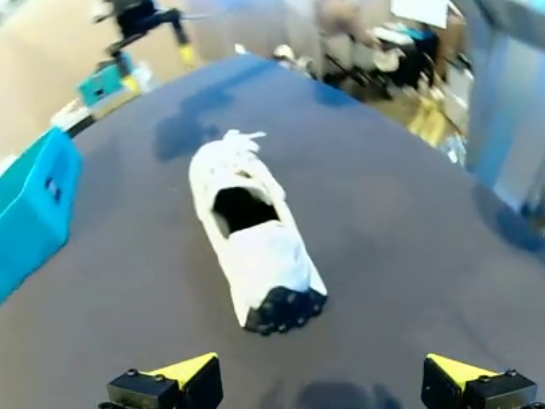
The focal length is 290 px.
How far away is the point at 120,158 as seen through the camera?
0.602 m

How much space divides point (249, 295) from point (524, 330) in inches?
11.15

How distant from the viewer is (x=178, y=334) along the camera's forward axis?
27.5 cm

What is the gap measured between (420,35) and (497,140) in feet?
6.336

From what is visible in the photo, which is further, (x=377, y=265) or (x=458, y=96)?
(x=458, y=96)

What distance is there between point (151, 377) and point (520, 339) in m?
0.319

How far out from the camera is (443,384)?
0.068m

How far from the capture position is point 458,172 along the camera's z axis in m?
0.363

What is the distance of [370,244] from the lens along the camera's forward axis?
307mm

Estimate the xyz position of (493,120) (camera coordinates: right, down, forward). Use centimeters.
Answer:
(52.1, -23.7, 52.5)

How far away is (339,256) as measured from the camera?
0.304 m

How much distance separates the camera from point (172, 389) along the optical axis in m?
0.068

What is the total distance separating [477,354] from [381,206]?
213 mm

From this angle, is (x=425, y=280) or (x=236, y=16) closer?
(x=425, y=280)

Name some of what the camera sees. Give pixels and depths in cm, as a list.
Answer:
- sneaker [252,238]: 20.6 cm

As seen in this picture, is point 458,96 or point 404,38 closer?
point 458,96

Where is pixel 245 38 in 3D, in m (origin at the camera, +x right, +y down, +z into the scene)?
(-0.267, -1.329, 1.994)

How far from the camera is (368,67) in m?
1.910
